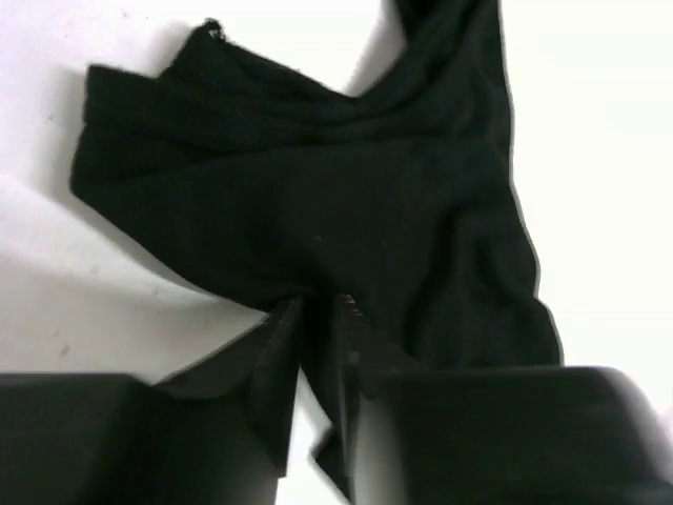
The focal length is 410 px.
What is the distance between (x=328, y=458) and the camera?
0.176m

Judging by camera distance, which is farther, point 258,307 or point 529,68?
point 529,68

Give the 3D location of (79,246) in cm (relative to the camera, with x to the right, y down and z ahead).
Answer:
(-7.0, -0.3, 11.4)

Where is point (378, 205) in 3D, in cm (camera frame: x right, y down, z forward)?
(1.9, -2.0, 15.8)

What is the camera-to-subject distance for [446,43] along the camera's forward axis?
6.61 inches

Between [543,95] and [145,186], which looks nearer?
[145,186]

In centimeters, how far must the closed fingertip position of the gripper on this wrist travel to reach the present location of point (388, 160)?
6.1

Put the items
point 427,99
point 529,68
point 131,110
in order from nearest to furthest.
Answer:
point 131,110, point 427,99, point 529,68

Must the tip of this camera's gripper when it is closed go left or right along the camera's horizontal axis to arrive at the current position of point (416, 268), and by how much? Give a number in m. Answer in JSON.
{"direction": "right", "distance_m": 0.042}

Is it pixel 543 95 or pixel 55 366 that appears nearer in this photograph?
pixel 55 366

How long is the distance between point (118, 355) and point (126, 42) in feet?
0.298

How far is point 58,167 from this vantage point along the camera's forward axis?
0.109 m

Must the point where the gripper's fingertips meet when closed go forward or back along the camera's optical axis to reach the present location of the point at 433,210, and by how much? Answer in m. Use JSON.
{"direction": "forward", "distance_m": 0.023}

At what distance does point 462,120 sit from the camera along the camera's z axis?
0.578ft

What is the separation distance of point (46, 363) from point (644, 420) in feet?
0.436

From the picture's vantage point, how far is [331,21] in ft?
0.491

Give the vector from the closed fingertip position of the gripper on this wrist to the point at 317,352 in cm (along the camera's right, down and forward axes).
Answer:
(0.0, 2.0, 0.8)

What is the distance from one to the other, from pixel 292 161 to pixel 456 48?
9.1 centimetres

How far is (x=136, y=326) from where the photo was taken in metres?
0.126

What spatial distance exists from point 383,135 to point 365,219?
0.034 meters

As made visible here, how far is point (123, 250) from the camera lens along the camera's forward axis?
0.121 metres

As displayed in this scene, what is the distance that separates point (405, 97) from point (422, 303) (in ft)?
0.277

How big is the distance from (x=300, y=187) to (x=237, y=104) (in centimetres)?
3.3

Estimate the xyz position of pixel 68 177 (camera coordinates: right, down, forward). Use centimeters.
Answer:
(-7.1, -2.2, 11.0)

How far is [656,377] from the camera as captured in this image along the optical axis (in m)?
0.424

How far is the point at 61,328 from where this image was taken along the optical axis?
0.375 feet

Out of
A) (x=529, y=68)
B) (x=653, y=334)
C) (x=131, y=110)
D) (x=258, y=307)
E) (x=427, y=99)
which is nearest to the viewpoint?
(x=131, y=110)
